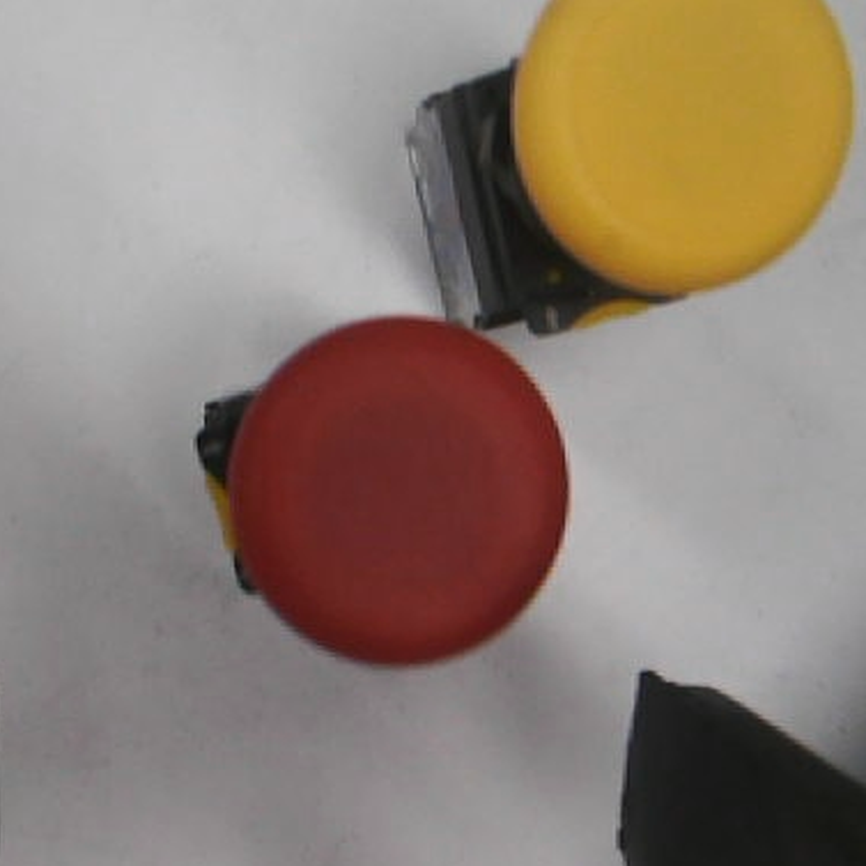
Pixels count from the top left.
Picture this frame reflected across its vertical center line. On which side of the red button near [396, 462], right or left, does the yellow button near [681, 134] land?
left
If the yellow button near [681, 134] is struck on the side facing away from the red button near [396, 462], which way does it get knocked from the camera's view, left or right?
left
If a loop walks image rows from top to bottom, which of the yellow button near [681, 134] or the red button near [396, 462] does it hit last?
the red button
